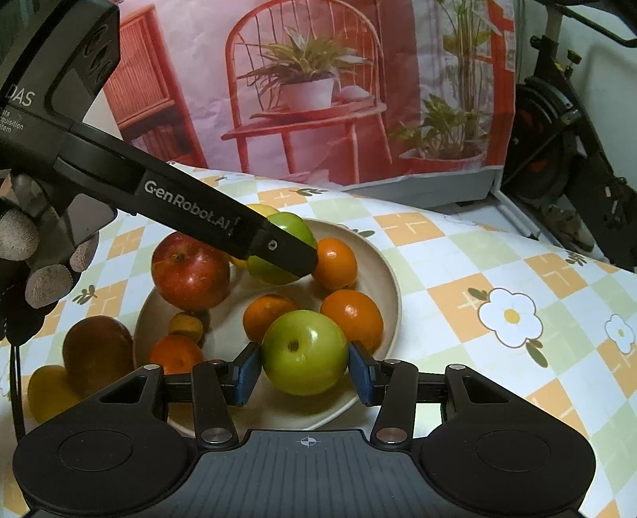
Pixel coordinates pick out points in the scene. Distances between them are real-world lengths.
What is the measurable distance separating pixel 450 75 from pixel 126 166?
3.044 feet

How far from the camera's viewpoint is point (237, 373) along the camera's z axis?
9.9cm

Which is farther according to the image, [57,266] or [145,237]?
[145,237]

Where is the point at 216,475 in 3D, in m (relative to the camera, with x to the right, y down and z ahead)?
(-0.016, 0.036, 0.045)

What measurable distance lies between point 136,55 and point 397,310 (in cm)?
80.7

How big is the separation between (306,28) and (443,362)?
0.761 m

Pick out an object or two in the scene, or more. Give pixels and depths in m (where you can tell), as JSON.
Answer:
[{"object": "lemon", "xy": [260, 210]}, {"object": "green apple", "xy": [305, 353], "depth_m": 0.124}, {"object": "plate", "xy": [392, 278], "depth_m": 0.192}]

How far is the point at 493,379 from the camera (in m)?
0.153

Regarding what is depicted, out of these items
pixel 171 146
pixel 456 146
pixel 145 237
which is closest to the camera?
pixel 145 237

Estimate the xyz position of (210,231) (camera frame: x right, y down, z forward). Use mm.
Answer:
(-38, -19, 115)

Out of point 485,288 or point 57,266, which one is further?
point 485,288

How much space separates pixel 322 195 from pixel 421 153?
2.190ft

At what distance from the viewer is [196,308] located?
0.207 meters

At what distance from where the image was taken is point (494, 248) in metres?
0.234

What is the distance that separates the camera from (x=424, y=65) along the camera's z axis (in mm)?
626

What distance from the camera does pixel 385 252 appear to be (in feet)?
0.829

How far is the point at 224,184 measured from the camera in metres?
0.409

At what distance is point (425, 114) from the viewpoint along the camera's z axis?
73.3 cm
